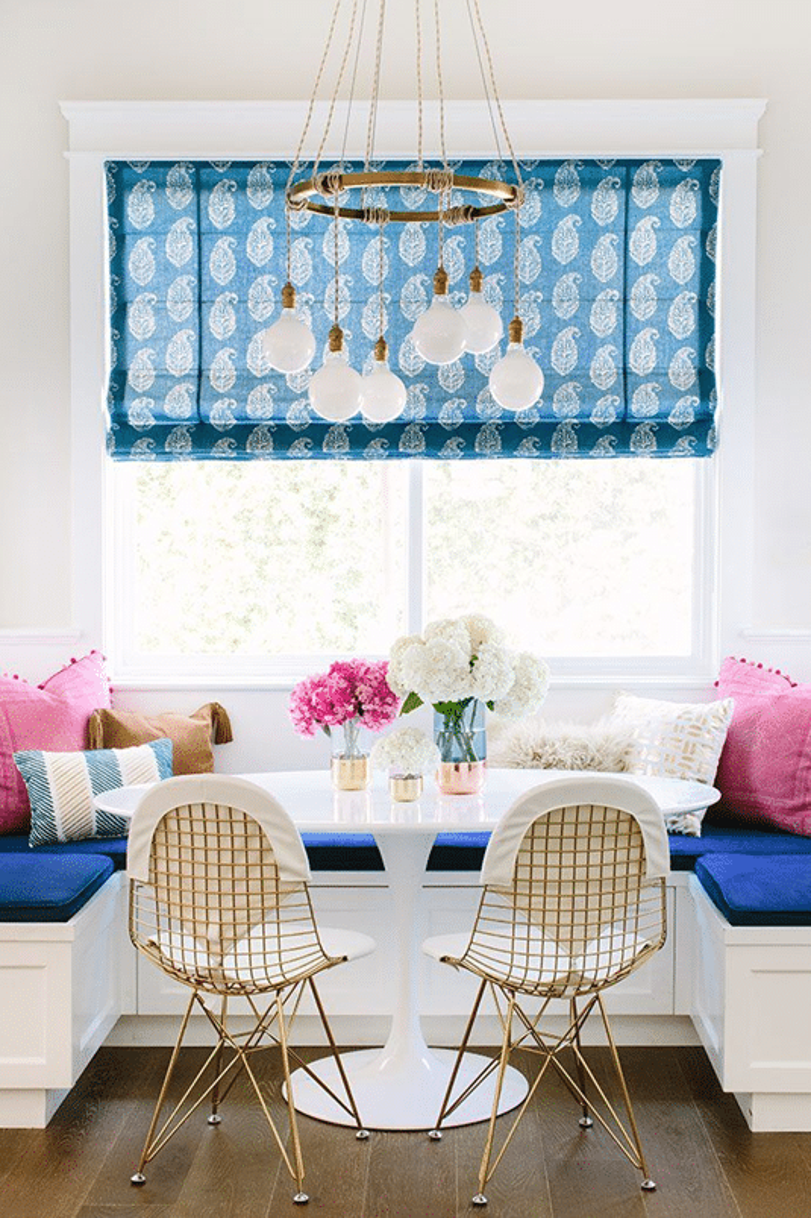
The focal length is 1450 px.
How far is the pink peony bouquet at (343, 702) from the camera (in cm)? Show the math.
Endpoints: (290, 700), (398, 700)
Physical size ≈ 26.5 cm
Size in pixels = 398 - 290 = 108 px
Depth = focal length × physical size / size in pixels = 1450 × 26.5 / 108 = 355.8 cm
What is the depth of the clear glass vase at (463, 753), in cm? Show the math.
Endpoints: (464, 701), (466, 794)
Physical size ≈ 23.2 cm
Size in pixels = √((466 - 464)² + (794 - 701)²) = 93 px
Depth = focal length × physical size / size in pixels = 1450 × 23.2 / 93 = 361.7 cm
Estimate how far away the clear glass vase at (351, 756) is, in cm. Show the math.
Endpoints: (350, 719), (350, 791)
Physical size ≈ 17.9 cm
Size in pixels = 791 - 719 = 72 px
Depth = focal length × physical size / size in pixels = 1450 × 17.9 / 72 = 360.5 cm
